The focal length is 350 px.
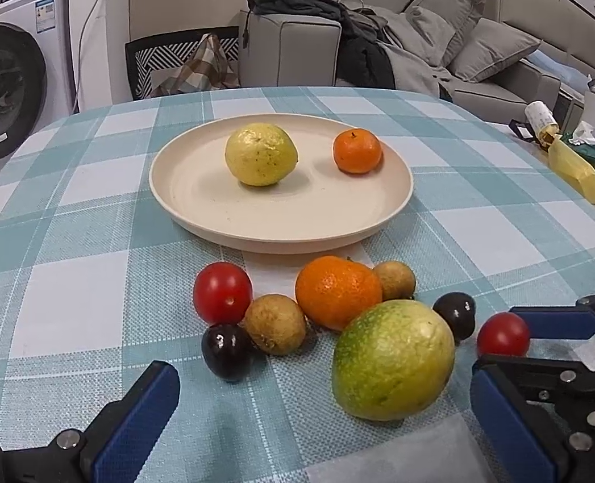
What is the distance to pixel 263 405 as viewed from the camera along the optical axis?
13.9cm

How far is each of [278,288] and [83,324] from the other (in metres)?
0.113

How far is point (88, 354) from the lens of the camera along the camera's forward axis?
148mm

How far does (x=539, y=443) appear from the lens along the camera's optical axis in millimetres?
57

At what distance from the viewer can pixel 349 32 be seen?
2.970ft

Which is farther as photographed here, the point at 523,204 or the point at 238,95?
the point at 238,95

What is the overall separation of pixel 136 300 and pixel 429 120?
42.9 cm

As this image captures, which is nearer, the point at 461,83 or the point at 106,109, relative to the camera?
the point at 106,109

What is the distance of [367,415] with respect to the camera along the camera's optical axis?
11.8 centimetres

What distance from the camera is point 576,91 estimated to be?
4.087 feet

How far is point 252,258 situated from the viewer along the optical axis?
209mm

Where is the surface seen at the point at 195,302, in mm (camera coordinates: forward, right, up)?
(156, -48, -27)

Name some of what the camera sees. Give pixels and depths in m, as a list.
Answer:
- round cream plate (277, 226): 0.230 m
- yellow-green citrus fruit (261, 155): 0.234 m
- large green-yellow round fruit (394, 359): 0.111 m
- small orange mandarin (358, 150): 0.271 m

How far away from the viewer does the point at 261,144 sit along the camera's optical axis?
23.3 cm

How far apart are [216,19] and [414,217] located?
4.998ft

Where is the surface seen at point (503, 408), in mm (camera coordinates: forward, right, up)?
(76, 57, -46)

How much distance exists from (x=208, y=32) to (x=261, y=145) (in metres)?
1.448

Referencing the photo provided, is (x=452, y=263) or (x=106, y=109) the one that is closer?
(x=452, y=263)
